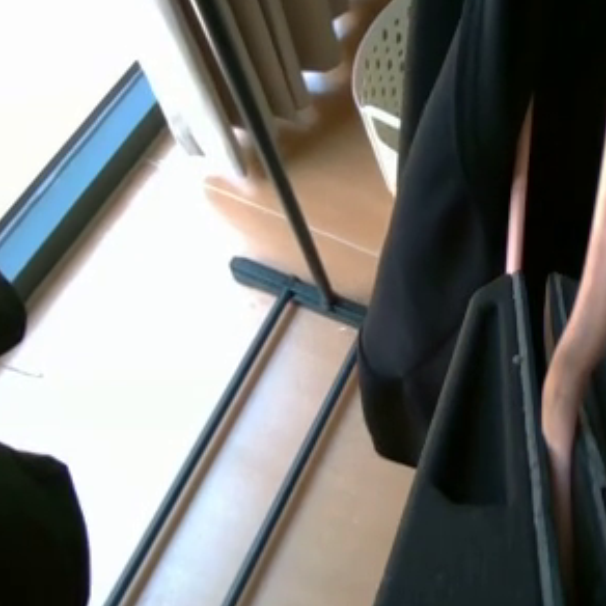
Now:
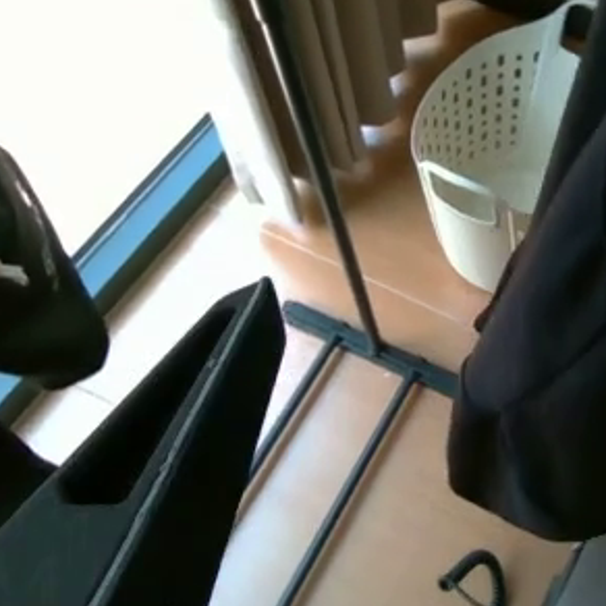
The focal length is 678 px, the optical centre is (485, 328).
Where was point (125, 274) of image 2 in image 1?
[61, 236]
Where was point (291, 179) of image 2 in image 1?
[231, 129]
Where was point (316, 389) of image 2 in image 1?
[270, 346]
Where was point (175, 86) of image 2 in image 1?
[99, 31]
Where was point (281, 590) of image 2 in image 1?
[246, 549]
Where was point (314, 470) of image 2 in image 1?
[273, 428]
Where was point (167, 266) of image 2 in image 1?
[105, 226]
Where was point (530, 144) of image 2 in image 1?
hidden
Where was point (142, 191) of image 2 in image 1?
[72, 147]
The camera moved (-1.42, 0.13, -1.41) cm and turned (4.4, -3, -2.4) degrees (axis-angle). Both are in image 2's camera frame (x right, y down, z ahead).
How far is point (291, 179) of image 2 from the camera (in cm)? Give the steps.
Same point in image 1: (231, 129)
Lens distortion: small
With the camera's turn undone = (231, 129) rotated by (-4.4, 3, 2.4) degrees = (282, 178)
Shift in x = 282 - 291 = -9 px, too small to triangulate
Depth ≈ 130.6 cm
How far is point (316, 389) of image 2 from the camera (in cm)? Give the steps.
Same point in image 1: (270, 346)
Lens distortion: small
With the camera's turn undone = (270, 346) rotated by (-4.4, 3, 2.4) degrees = (306, 389)
Shift in x = 306 - 316 = -10 px
Pixels from centre = 306 - 485 = -179 px
Depth = (focal length · move right - pixels from centre · move ahead) / shift = (678 · (-1.42) - (-179) · (-1.41)) / (-10) = (-962.76 - 252.39) / (-10) = -1215.15 / (-10) = 121.5 cm
